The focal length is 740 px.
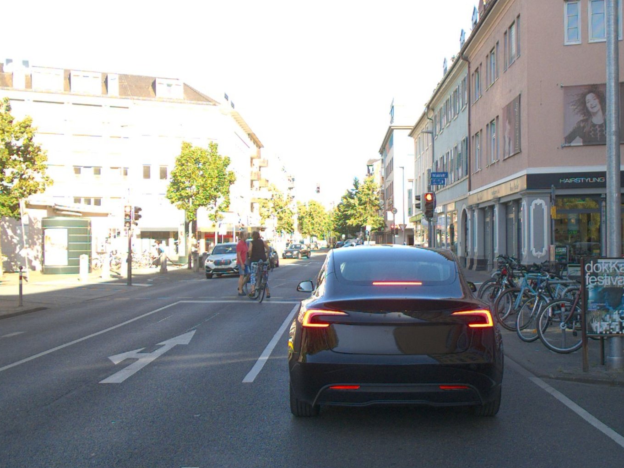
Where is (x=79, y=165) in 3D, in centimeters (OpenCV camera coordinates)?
(-2452, -696, 8069)

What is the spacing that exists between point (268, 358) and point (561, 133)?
20090 millimetres

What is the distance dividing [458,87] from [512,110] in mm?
14346

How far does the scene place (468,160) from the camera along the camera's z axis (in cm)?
3996

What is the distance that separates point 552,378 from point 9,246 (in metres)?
38.4

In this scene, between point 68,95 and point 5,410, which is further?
point 68,95

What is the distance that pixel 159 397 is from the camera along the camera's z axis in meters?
7.41

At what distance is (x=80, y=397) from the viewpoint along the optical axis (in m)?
7.38

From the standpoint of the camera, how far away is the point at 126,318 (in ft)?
51.4

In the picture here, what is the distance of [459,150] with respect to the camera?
42059 millimetres

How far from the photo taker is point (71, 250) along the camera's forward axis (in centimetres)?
3735

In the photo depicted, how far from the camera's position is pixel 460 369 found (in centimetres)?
559

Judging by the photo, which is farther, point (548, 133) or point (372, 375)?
point (548, 133)

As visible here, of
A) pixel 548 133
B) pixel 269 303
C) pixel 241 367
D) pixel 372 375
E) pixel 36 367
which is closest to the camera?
pixel 372 375

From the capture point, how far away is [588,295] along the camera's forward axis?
8.31m

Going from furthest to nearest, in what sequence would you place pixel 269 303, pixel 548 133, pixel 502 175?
pixel 502 175 > pixel 548 133 > pixel 269 303

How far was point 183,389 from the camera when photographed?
7821 mm

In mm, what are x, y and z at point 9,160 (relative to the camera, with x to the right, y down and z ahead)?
(-13240, -3066, 33712)

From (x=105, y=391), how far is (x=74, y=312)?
35.5 ft

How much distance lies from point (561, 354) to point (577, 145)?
18.3 meters

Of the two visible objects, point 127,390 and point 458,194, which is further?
point 458,194

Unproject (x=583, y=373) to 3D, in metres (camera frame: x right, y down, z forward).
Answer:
(3.08, 1.51, 8.19)

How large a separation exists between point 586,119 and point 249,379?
21.5 metres
